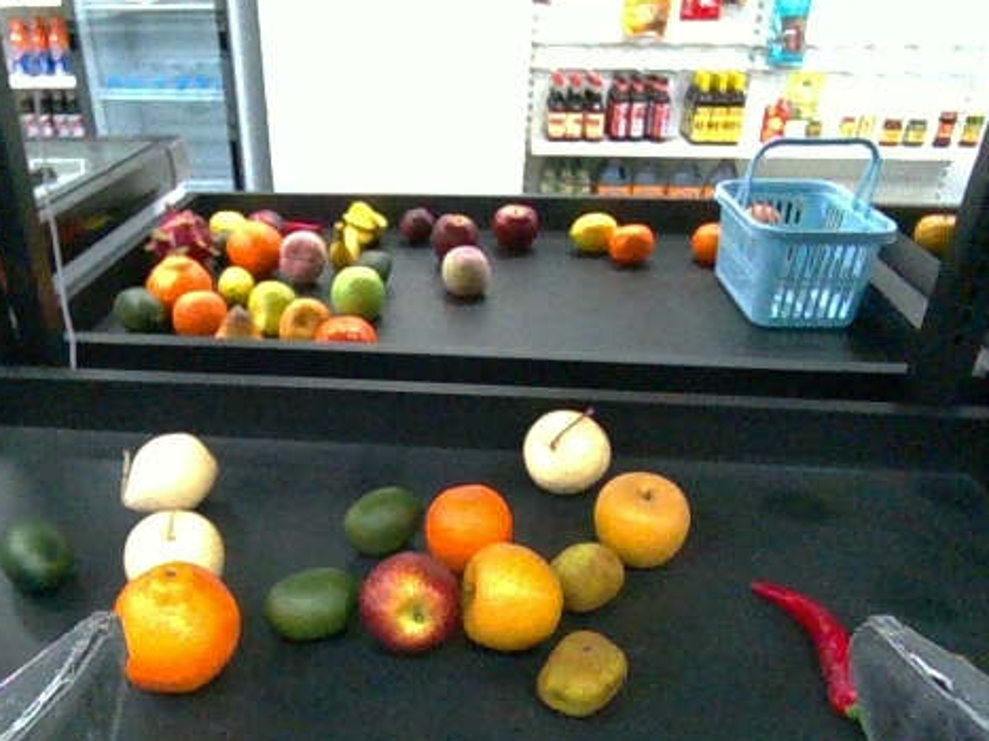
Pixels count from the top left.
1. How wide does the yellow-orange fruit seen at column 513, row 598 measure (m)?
Around 0.080 metres
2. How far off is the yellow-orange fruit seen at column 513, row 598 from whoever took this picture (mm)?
Around 668 millimetres
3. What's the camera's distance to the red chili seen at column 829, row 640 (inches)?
Around 26.3 inches
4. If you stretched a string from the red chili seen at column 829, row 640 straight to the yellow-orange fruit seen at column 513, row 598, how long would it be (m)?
Around 0.255 metres
